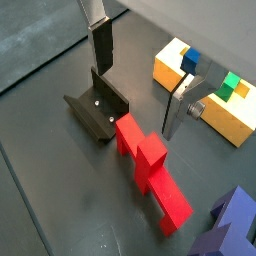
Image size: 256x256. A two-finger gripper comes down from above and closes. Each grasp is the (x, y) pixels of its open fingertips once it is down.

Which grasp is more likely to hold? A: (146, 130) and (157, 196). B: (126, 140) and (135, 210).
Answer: A

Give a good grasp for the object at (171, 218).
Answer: [[125, 171], [170, 148]]

